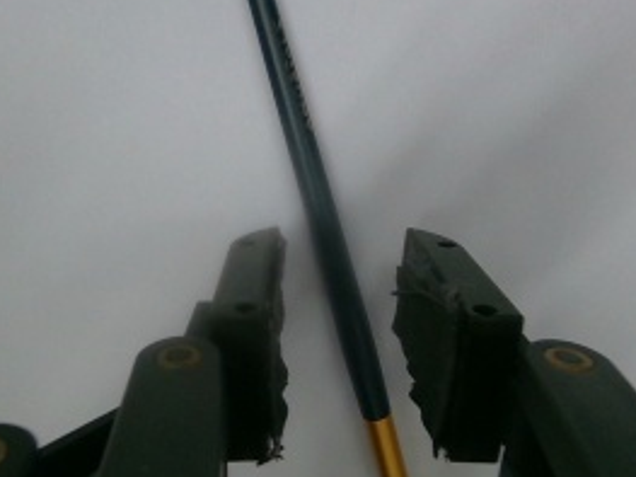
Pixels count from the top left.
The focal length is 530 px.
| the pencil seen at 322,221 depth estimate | 12.4 centimetres. |
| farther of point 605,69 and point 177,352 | Point 605,69. |
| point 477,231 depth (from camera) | 13.1 centimetres. |
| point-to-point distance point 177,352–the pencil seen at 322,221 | 6.0 centimetres. |
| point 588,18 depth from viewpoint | 12.2 centimetres. |
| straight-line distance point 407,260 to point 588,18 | 6.9 centimetres. |
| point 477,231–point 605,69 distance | 4.6 centimetres. |
